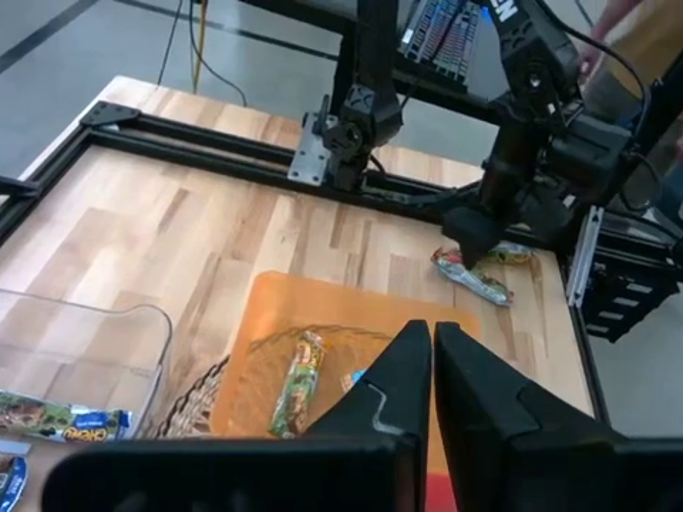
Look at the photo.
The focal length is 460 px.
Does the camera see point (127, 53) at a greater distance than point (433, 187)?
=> yes
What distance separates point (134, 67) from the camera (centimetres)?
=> 235.9
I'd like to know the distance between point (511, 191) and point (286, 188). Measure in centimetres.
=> 33.3
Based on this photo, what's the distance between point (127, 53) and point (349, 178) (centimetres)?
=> 223.7
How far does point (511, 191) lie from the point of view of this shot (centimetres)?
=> 51.3
